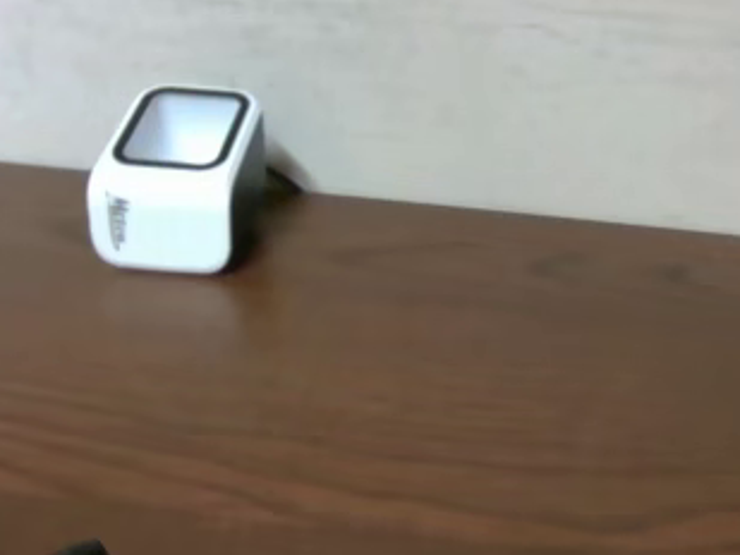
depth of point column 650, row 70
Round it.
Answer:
~53 cm
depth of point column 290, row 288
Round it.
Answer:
~49 cm
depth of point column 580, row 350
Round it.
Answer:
~43 cm
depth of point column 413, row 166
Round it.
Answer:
~60 cm
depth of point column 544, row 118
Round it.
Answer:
~56 cm
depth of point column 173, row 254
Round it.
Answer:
~50 cm
